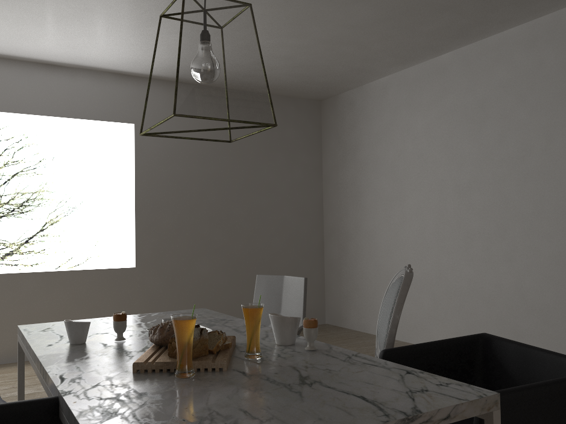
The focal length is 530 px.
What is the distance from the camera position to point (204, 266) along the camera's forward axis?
4.98 m

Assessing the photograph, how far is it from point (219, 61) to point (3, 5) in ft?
8.16

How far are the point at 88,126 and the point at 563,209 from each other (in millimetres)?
3946

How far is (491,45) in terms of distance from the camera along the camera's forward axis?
3897 mm

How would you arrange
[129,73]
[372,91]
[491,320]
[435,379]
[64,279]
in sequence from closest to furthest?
[435,379] < [491,320] < [64,279] < [129,73] < [372,91]

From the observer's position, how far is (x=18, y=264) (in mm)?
4553

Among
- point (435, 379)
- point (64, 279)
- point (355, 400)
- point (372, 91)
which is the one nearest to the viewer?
point (355, 400)

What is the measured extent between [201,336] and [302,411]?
19.4 inches

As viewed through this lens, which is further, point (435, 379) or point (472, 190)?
point (472, 190)

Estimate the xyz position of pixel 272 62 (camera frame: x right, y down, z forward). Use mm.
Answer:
(-90, -1234, 4424)

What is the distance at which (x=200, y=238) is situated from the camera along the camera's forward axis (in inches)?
196

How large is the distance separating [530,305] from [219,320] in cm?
233

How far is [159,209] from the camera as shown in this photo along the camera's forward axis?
4780mm

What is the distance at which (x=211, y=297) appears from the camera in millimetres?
5002

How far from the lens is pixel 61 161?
4.76 meters

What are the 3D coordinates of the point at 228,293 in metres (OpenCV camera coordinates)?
(-0.52, 0.77, 5.09)

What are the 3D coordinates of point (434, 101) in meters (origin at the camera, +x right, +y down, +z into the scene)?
(1.24, -0.90, 4.36)

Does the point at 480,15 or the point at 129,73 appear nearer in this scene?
the point at 480,15

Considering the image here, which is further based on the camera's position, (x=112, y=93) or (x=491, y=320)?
(x=112, y=93)

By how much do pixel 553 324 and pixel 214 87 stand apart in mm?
3015

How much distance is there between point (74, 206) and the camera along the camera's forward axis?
4799mm

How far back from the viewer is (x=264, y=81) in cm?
152

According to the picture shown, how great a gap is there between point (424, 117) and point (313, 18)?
56.6 inches
